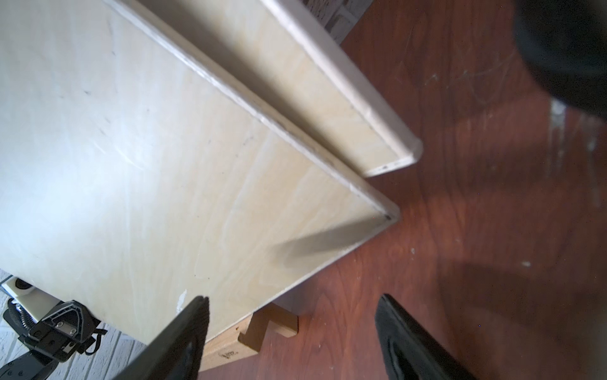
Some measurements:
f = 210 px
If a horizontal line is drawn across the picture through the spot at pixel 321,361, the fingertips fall above it.
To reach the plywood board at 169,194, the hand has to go left.
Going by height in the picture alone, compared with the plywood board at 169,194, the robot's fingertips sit lower.
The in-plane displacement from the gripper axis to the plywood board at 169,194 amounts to 6.2 cm to the left and 3.8 cm up.
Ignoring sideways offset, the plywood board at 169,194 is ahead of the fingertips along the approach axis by 3.0 cm.
